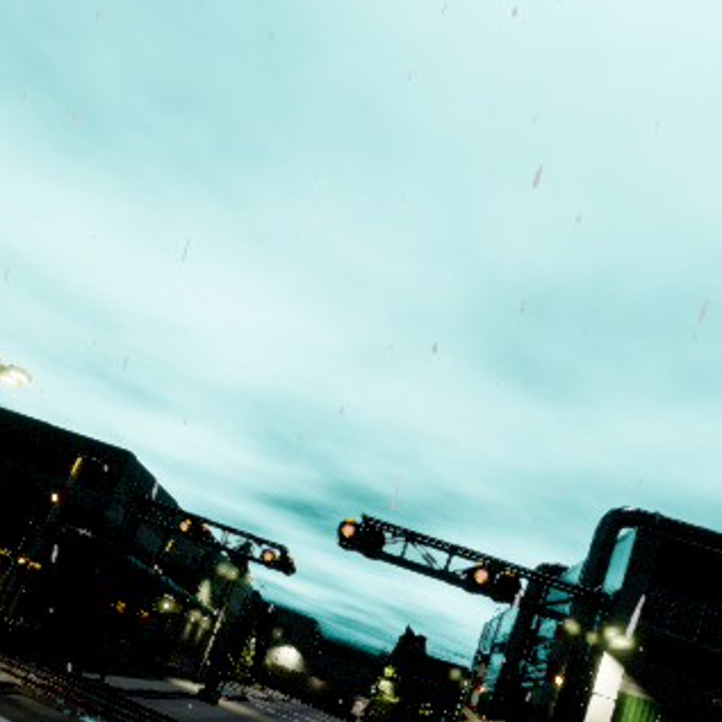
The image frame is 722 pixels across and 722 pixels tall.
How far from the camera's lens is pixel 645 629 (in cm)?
3140

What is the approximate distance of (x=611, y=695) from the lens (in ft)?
98.2

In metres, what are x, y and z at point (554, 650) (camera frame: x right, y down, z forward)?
(5.30, 8.25, 20.08)

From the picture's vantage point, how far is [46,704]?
20.9m

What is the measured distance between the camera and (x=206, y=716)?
37.2 metres

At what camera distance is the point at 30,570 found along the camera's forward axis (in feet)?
67.6

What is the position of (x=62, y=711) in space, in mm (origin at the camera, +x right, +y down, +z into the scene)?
(-9694, 11564, 20878)

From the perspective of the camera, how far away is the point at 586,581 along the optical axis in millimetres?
33046

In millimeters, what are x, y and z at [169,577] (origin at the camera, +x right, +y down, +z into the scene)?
(-13122, 15209, 46795)

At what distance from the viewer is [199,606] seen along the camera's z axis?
50.7 metres

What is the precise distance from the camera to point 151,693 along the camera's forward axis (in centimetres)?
3627

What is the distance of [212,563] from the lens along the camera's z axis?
57.0 metres
